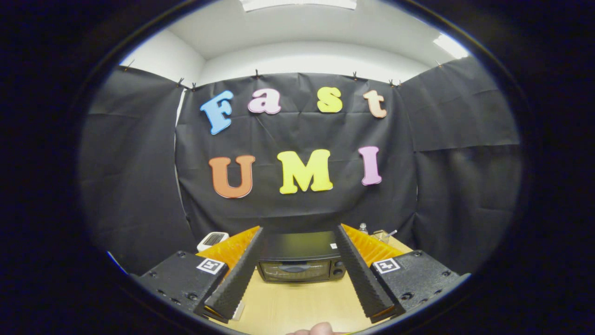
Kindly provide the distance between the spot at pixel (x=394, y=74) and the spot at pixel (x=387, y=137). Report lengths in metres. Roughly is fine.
1.11m
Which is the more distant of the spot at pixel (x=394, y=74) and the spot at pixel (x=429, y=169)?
the spot at pixel (x=394, y=74)
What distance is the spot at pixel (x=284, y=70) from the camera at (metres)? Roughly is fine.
1.02m
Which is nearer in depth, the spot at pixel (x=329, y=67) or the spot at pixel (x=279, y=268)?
the spot at pixel (x=279, y=268)
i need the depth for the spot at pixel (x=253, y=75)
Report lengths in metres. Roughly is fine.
0.92m
